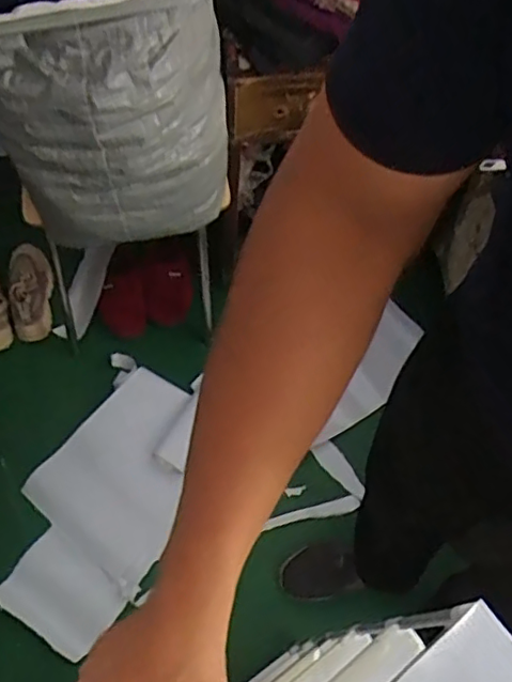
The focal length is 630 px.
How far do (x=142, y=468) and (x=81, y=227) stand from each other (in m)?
0.56

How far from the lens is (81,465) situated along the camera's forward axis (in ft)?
4.38

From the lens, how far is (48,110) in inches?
32.71

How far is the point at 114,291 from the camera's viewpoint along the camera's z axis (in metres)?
1.54

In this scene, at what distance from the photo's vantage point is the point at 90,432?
4.485 ft

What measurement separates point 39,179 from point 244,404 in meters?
0.77

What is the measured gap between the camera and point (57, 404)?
151.2 cm

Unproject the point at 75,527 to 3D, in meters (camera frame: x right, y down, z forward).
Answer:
(-0.379, 0.391, 1.272)

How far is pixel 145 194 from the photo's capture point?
102.9cm

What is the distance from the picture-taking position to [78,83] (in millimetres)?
833

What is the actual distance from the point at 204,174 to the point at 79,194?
21.1cm

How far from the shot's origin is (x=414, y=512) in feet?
3.49

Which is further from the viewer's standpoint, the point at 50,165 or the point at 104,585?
the point at 104,585

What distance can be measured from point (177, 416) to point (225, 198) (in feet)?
1.66

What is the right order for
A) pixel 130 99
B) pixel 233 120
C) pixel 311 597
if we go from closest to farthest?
1. pixel 130 99
2. pixel 233 120
3. pixel 311 597

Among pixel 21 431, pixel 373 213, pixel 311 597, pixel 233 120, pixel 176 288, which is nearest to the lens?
pixel 373 213

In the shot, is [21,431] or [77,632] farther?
[21,431]

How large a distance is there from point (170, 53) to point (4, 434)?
0.97 m

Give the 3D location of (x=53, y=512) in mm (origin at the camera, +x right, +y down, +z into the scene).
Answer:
(-428, 363, 1283)

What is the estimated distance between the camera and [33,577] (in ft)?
4.00

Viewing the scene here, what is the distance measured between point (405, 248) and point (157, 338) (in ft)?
3.88

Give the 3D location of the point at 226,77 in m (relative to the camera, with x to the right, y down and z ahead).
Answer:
(-0.051, -0.434, 1.052)

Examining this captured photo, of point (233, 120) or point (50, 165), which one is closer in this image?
point (50, 165)
